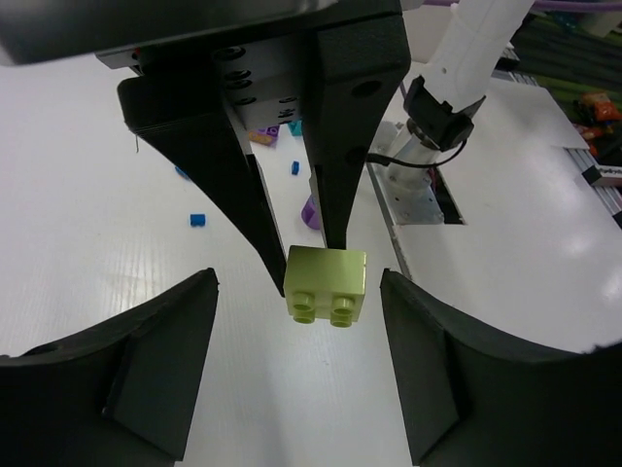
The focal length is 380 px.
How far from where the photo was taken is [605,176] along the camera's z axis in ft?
2.450

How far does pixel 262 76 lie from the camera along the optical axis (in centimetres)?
11.0

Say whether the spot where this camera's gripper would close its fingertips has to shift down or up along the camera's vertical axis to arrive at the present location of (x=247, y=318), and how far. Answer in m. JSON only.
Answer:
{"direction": "down", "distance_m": 0.067}

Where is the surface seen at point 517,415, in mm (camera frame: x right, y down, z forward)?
(30, 27, 56)

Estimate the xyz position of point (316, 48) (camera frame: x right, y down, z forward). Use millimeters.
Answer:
(0, -44, 90)

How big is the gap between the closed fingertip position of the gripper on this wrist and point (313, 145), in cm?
5.3

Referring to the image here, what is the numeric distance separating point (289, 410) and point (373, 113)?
31.3 cm

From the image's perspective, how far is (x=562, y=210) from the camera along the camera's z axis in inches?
26.42

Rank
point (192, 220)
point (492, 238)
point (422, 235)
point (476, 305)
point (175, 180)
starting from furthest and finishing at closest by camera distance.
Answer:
point (492, 238) > point (422, 235) > point (476, 305) > point (175, 180) > point (192, 220)

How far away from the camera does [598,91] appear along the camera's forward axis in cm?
290.8

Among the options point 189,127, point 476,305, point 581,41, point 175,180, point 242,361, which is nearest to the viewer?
point 189,127

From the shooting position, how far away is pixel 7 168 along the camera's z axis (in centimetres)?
38.3

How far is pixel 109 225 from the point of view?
0.387 metres

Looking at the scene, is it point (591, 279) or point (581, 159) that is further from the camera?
point (581, 159)

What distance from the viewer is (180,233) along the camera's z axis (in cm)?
40.9

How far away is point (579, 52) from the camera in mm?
3274

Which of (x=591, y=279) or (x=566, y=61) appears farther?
(x=566, y=61)

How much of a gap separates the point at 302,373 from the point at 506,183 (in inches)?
19.71

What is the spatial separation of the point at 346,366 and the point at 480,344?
0.336 m

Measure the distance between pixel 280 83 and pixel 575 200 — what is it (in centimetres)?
77.0

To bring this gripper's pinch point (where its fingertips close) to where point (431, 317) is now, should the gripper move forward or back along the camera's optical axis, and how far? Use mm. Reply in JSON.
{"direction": "back", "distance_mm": 55}

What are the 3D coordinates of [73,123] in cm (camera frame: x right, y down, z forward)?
(-28.1, -12.9, 43.9)

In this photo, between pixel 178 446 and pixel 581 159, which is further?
pixel 581 159

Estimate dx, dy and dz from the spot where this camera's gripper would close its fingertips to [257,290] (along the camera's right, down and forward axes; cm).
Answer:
(-5.4, 4.1, 25.5)

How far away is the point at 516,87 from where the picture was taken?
0.889 meters

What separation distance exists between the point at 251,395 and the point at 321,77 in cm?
31.9

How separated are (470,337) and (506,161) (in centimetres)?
71.2
